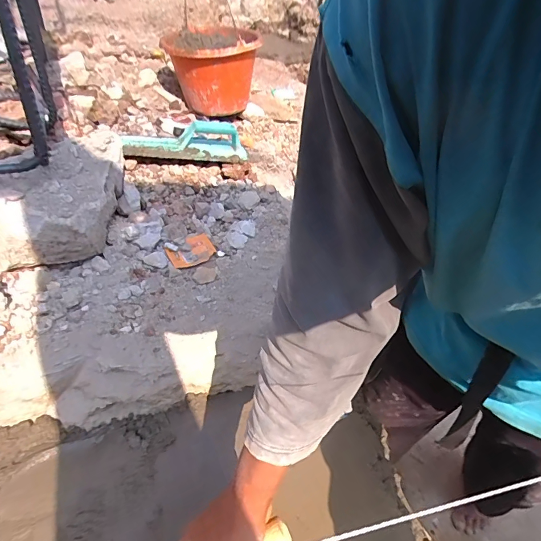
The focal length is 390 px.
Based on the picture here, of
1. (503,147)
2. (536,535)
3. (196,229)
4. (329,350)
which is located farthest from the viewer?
(536,535)

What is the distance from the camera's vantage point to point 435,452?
3.305ft

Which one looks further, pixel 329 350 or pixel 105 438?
pixel 105 438

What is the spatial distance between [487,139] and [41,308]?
21.73 inches

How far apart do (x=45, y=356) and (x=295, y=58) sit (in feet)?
7.48

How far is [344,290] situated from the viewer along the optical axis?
280mm

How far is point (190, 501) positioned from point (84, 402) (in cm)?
19.9

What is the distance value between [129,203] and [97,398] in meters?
0.33

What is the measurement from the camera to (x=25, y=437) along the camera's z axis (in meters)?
0.52

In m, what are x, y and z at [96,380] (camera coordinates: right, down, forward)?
(-0.240, 0.151, 0.540)

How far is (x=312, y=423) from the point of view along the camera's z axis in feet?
1.14

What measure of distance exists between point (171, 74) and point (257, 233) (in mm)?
577

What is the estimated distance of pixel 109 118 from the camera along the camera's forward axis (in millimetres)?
818

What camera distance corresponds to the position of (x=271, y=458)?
35.7cm

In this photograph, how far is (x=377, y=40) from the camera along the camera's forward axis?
6.68 inches

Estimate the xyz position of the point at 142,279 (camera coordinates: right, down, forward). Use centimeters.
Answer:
(-19.9, 1.4, 60.7)

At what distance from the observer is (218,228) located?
729 mm

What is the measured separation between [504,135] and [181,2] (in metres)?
2.38

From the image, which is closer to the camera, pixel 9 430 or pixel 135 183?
pixel 9 430

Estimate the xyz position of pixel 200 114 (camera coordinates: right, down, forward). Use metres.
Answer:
(-0.172, -0.380, 0.954)

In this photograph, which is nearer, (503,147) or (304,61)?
(503,147)

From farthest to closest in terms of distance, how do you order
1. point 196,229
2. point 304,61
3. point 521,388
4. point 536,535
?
point 304,61 → point 536,535 → point 196,229 → point 521,388

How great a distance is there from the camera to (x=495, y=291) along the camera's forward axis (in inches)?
9.59
